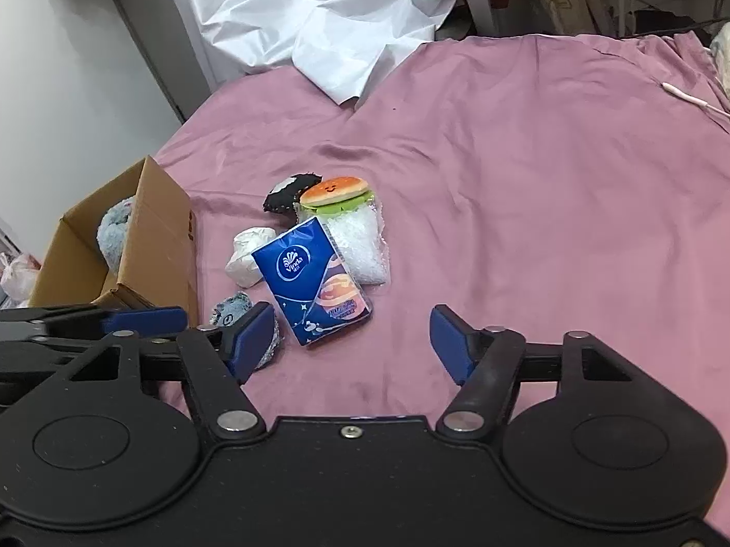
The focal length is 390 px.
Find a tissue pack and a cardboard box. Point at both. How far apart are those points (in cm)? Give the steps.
Tissue pack: pixel (313, 288), depth: about 23.9 cm
Cardboard box: pixel (158, 274), depth: about 27.2 cm
Difference in the image plane: about 12.7 cm
Depth difference = 27.2 - 23.9 = 3.3 cm
Straight-line distance = sqrt(difference in the image plane^2 + depth difference^2) = sqrt(12.7^2 + 3.3^2) = 13.1 cm
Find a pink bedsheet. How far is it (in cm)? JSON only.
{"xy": [552, 195], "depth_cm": 26.7}
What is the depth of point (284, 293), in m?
0.24
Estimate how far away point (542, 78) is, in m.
0.38
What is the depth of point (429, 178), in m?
0.33
